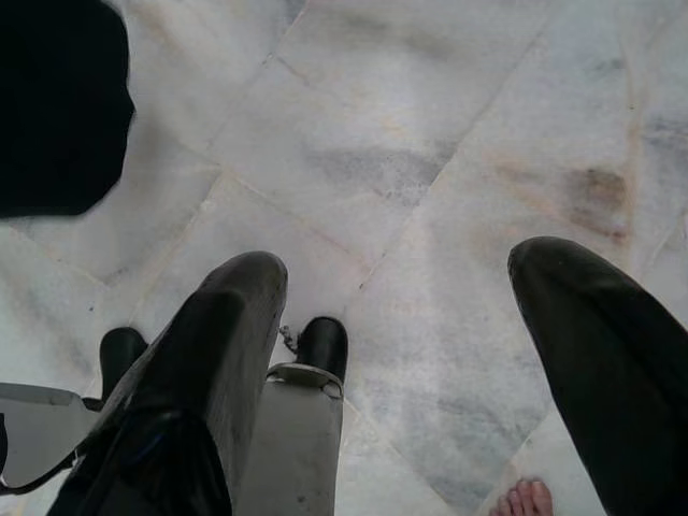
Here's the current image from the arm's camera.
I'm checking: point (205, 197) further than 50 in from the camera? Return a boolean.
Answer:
False
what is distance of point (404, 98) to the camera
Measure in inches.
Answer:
Roughly 25.0 in from the viewpoint.
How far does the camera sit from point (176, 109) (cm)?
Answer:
Point (176, 109) sits about 63.9 cm away.
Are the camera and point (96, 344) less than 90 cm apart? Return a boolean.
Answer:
True
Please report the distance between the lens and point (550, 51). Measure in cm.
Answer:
The depth is 62.3 cm.
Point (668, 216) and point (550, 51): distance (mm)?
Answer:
Close to 289 mm.
